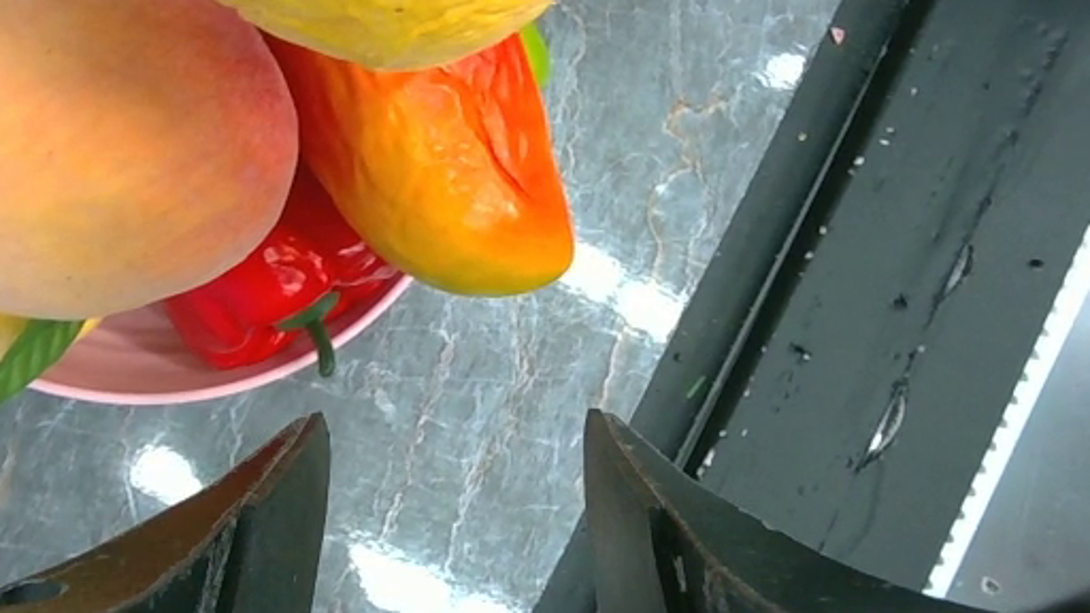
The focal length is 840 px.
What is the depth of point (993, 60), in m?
0.345
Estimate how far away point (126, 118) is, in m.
0.133
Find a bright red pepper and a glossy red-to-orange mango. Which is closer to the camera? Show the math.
Bright red pepper: at (311, 269), depth ≈ 21.1 cm
Glossy red-to-orange mango: at (435, 158), depth ≈ 17.4 cm
Comparison: 17.4 < 21.1
Answer: glossy red-to-orange mango
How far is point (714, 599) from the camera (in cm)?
7.4
